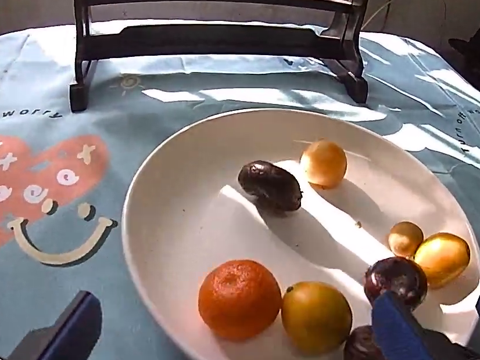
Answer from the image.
**If a crop mistakenly cut the wrinkled dark fruit at 398,275 out of the photo, which half was kept, right or left?**
left

**If the wrist camera were rolled a full turn about its viewing axis before the shot, which side of the small orange fruit at 240,296 would the wrinkled dark fruit at 398,275 appear on, left or right?**
right

